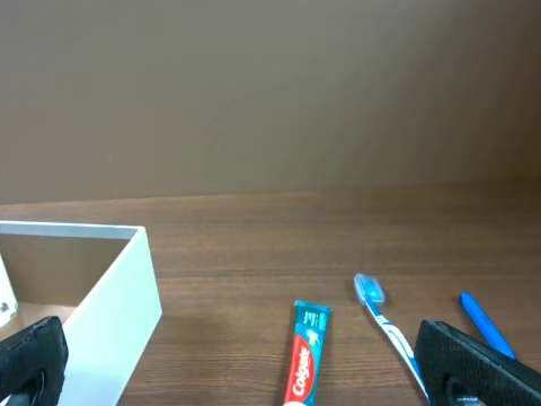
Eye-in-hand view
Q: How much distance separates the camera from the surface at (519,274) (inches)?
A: 16.5 in
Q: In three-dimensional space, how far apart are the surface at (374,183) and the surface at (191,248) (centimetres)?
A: 34.3 cm
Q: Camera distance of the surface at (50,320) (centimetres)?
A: 8.5 cm
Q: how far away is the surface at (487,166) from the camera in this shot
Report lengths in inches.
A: 25.4 in
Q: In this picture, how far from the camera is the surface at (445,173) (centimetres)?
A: 64.6 cm
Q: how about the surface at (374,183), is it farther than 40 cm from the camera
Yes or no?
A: yes
